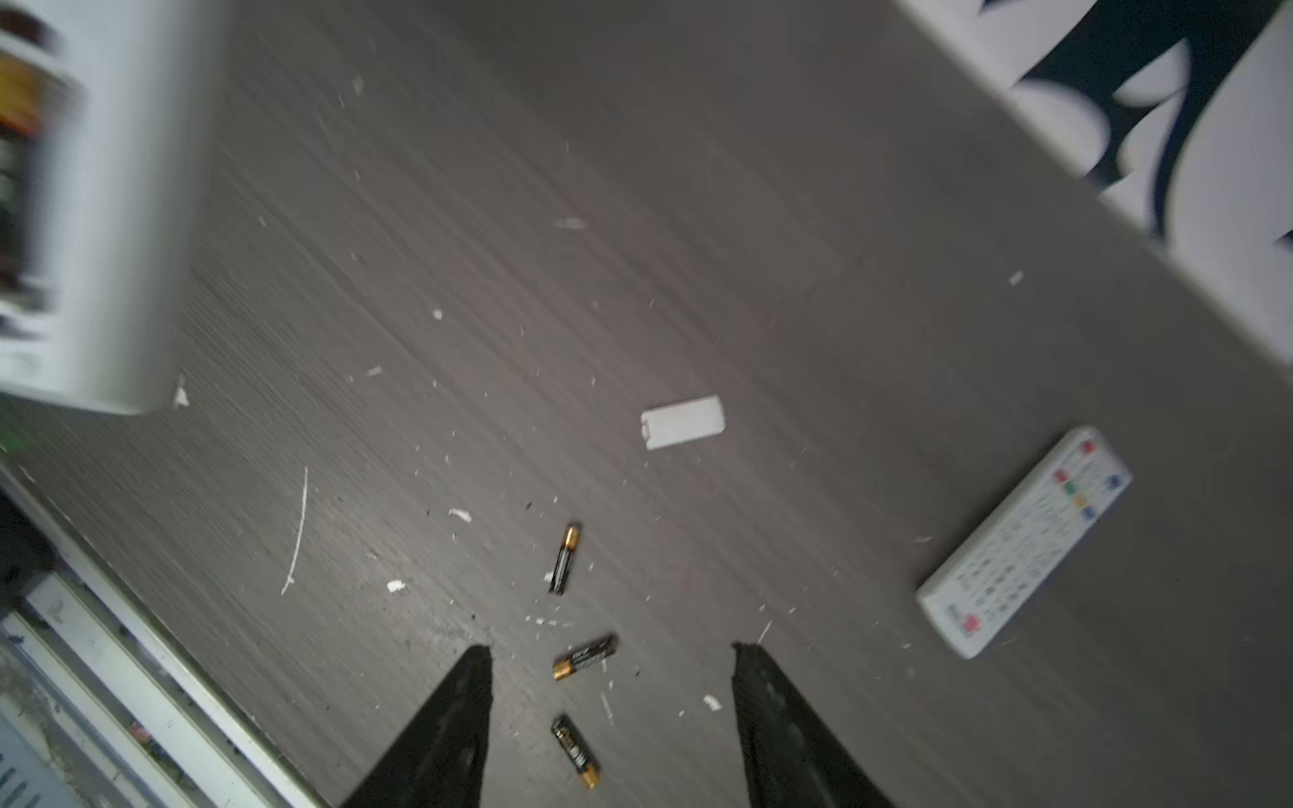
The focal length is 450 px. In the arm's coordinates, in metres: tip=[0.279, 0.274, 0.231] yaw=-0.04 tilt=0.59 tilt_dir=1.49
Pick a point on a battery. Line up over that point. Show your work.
Battery: pixel (599, 649)
Where the gripper would land: (605, 528)
Gap right in the image ≈ -0.004 m
Gap up in the image ≈ -0.074 m
Image right, in the arm's axes = (cos(yaw), sin(yaw)) = (cos(-0.04), sin(-0.04)) = (0.999, -0.040)
Image up, in the arm's axes = (-sin(yaw), cos(yaw)) = (0.040, 0.999)
Move = gap right * image right + gap up * image up = -0.004 * (0.999, -0.040) + (-0.074) * (0.040, 0.999) = (-0.007, -0.074) m
Goal = tip + move = (0.279, 0.274) + (-0.007, -0.074) = (0.272, 0.200) m
Length of the move = sqrt((-0.007)^2 + (-0.074)^2) = 0.074 m
Lined up already (within 0.02 m)? 0.074 >= 0.02, so no
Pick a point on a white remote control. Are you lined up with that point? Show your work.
White remote control: pixel (972, 596)
Where the gripper would land: (605, 528)
Gap right in the image ≈ 0.253 m
Gap up in the image ≈ -0.043 m
Image right, in the arm's axes = (cos(yaw), sin(yaw)) = (cos(-0.04), sin(-0.04)) = (0.999, -0.040)
Image up, in the arm's axes = (-sin(yaw), cos(yaw)) = (0.040, 0.999)
Move = gap right * image right + gap up * image up = 0.253 * (0.999, -0.040) + (-0.043) * (0.040, 0.999) = (0.251, -0.053) m
Goal = tip + move = (0.279, 0.274) + (0.251, -0.053) = (0.530, 0.221) m
Length of the move = sqrt(0.251^2 + (-0.053)^2) = 0.257 m
Lined up (within 0.02 m)? 0.257 >= 0.02, so no
